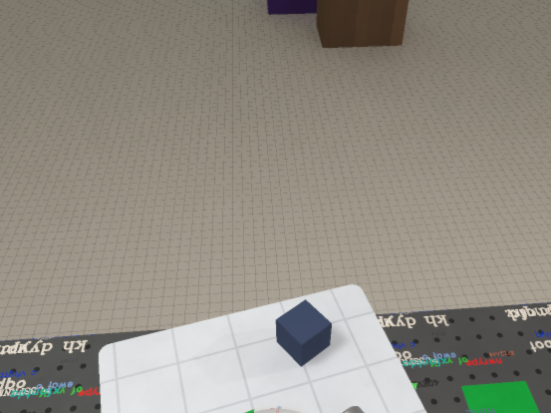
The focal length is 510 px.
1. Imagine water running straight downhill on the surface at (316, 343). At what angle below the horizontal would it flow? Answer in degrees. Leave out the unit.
90
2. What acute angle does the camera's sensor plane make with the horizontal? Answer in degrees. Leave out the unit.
49
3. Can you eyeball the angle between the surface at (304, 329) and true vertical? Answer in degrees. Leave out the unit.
90
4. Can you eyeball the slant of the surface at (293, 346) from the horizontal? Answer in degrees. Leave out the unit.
90
